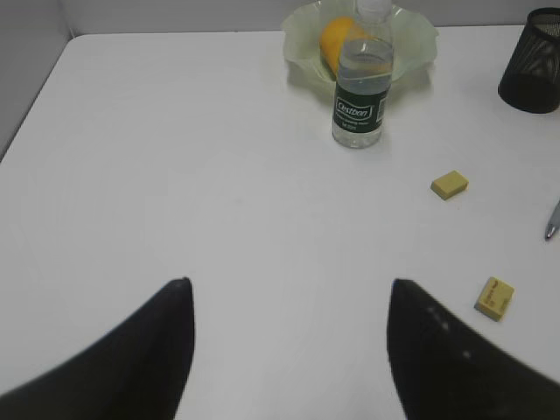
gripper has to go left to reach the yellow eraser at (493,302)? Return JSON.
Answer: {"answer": false}
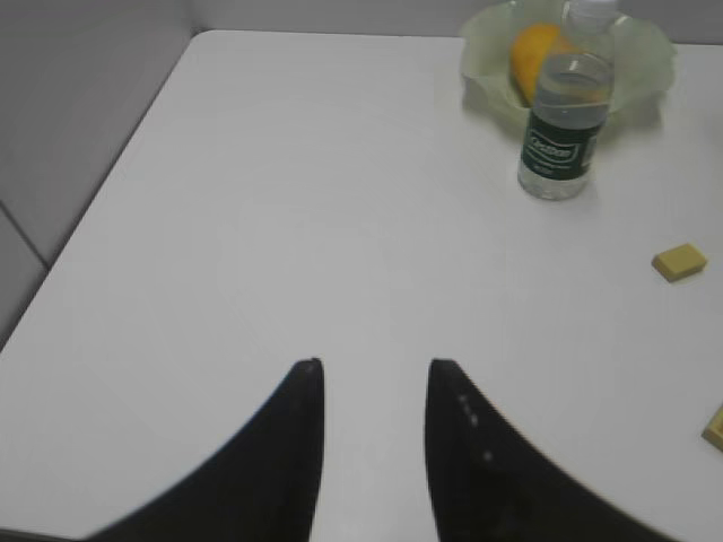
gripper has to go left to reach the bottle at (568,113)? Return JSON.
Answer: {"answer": false}
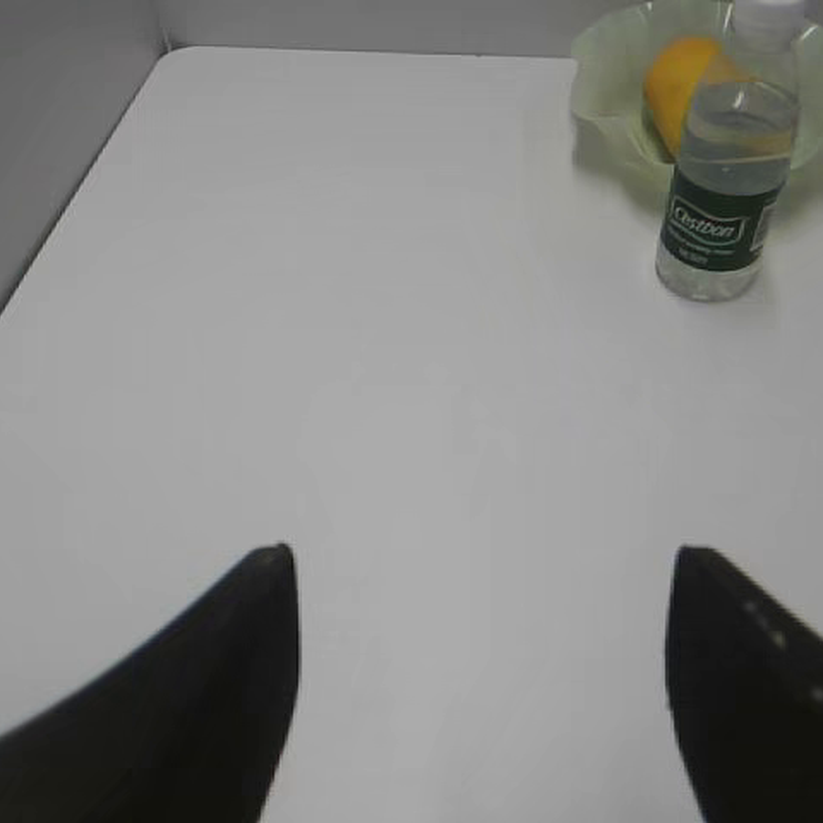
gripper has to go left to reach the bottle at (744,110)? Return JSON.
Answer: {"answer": false}
